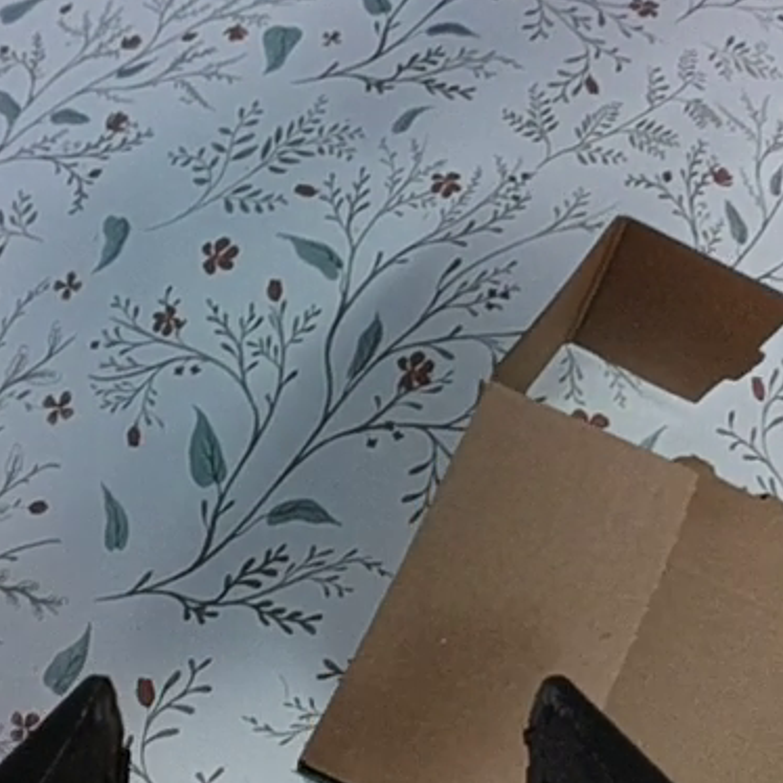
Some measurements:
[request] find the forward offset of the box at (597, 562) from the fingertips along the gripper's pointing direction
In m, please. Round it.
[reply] roughly 0.06 metres
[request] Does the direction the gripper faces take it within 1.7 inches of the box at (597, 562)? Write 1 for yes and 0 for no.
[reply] 0
